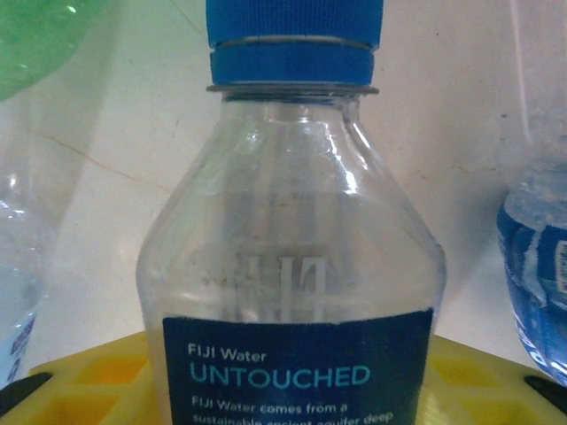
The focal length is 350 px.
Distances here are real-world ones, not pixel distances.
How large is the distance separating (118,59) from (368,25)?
6.3 centimetres

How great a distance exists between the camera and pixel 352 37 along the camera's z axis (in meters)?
0.056

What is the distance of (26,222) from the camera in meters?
0.096

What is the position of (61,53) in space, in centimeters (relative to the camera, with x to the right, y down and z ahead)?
(-5.4, -3.9, 8.5)

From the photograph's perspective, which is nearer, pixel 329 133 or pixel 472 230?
pixel 329 133

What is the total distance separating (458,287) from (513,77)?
0.064 metres

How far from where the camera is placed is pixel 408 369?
0.177 ft

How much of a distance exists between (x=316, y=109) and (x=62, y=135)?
70 millimetres

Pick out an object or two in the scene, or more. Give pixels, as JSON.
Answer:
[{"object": "clear dark-labelled bottle", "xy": [292, 266]}]

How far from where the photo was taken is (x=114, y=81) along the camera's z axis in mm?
88

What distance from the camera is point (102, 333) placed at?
0.358 feet

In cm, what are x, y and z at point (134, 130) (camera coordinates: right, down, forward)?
(-3.9, -2.2, 9.1)

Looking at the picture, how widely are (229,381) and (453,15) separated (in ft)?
0.321

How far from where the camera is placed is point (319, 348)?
0.049m

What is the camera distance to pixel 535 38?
91 millimetres

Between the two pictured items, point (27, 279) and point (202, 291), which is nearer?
point (202, 291)

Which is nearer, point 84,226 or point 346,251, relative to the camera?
point 346,251

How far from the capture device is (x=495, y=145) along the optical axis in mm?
99
